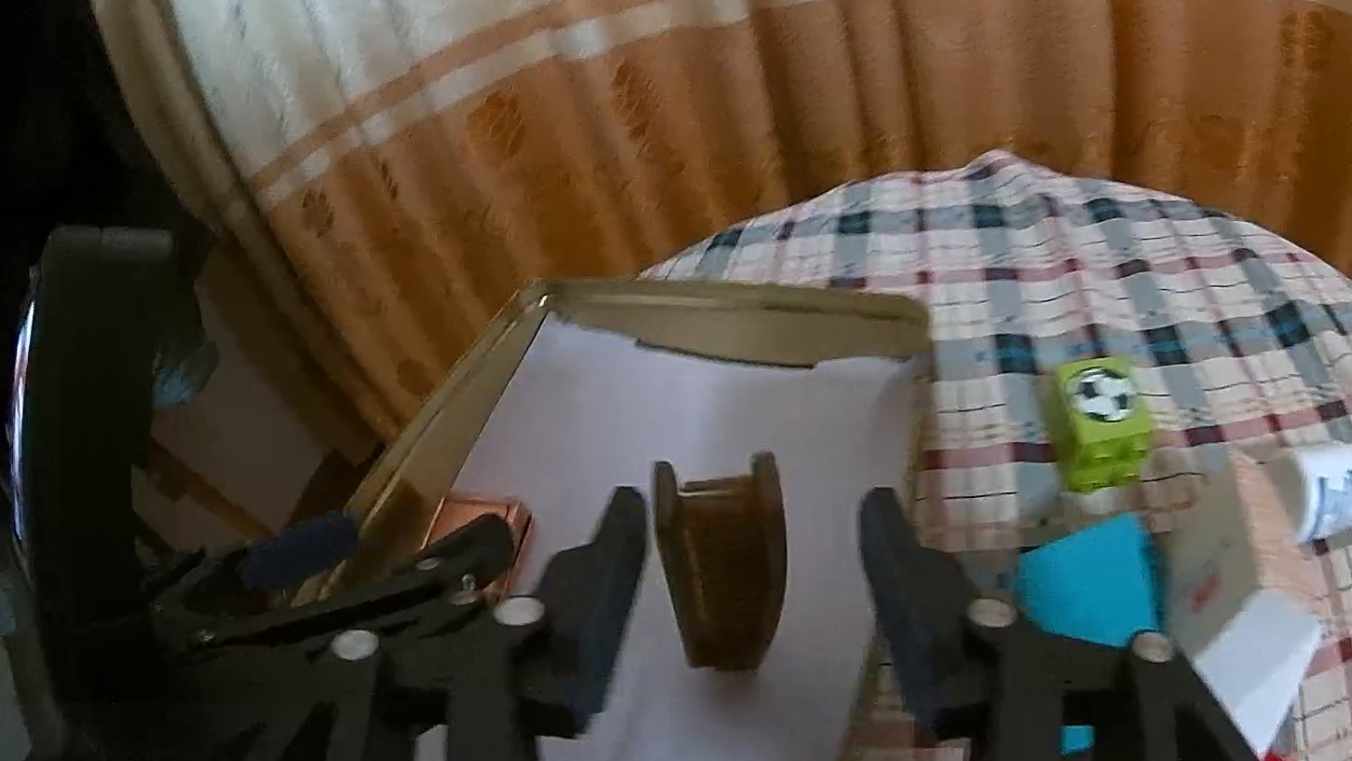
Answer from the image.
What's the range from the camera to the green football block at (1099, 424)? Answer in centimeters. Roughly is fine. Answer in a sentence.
The green football block at (1099, 424) lies at roughly 17 centimeters from the camera.
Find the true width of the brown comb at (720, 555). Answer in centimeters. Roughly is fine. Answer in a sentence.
To grasp the brown comb at (720, 555), the gripper must open about 3 centimeters.
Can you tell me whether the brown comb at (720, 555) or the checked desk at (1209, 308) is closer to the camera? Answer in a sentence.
Between the checked desk at (1209, 308) and the brown comb at (720, 555), the nearer to the camera turns out to be the brown comb.
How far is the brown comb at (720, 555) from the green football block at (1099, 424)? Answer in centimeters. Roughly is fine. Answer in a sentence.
The distance from the brown comb at (720, 555) to the green football block at (1099, 424) is 14 centimeters.
